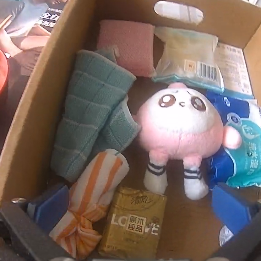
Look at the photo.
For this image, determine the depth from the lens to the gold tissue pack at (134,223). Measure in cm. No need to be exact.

I'd say 24 centimeters.

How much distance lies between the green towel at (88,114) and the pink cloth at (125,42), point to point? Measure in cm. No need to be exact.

About 14 centimeters.

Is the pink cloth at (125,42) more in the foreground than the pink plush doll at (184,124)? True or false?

False

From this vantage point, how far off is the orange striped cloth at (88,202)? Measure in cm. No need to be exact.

About 23 centimeters.

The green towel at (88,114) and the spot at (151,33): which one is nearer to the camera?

Closer: the green towel at (88,114)

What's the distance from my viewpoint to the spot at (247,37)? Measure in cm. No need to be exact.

The camera is 39 centimeters from the spot at (247,37).

